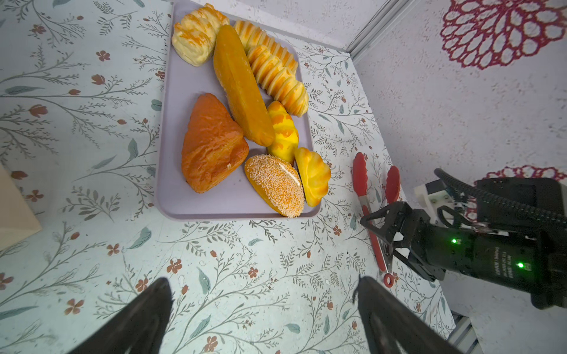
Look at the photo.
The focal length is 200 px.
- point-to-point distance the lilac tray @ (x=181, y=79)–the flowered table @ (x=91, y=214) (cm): 22.0
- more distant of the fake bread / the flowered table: fake bread
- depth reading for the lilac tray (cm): 32.3
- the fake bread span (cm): 19.0
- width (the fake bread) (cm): 5.1
